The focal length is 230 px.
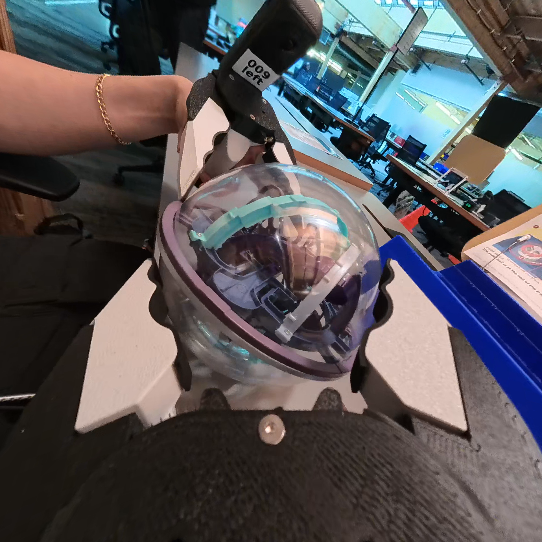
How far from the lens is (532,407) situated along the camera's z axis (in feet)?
0.643

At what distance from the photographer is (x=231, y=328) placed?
9.6 centimetres

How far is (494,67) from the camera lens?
4.846 meters

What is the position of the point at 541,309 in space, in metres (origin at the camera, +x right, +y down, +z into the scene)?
(0.412, 0.059, 0.347)

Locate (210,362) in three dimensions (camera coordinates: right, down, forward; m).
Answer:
(-0.034, 0.052, 0.129)

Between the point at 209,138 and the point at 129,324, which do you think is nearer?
the point at 129,324

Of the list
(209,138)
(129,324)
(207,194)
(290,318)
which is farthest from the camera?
(209,138)

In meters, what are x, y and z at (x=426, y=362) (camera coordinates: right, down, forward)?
(0.047, 0.027, 0.068)

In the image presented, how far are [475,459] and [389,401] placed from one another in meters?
0.018

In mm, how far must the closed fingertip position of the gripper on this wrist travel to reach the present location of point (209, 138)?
108

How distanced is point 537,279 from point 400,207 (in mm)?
2592

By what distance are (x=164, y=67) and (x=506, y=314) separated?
3583mm

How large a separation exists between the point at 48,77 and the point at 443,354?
0.419m

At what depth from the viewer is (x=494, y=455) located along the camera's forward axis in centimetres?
4.9

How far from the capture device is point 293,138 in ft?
2.731

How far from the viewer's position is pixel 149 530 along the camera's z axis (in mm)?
37

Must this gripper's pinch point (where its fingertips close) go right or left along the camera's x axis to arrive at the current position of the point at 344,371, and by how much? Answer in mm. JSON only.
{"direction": "right", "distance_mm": 38}

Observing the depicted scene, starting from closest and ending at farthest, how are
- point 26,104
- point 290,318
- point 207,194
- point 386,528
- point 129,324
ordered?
point 386,528
point 129,324
point 290,318
point 207,194
point 26,104

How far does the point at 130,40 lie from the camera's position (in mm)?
1240

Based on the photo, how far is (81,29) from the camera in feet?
10.451

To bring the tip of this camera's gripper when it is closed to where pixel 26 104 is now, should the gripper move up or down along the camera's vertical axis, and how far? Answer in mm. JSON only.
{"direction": "up", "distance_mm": 167}

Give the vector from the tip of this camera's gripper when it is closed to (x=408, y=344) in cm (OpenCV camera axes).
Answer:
(4.4, 3.8, -7.9)

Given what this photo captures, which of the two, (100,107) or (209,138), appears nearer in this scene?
(209,138)

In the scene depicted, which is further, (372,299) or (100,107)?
(100,107)

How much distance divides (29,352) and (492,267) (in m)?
0.635

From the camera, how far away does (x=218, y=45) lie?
88.87 inches

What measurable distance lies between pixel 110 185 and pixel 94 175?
0.112 m
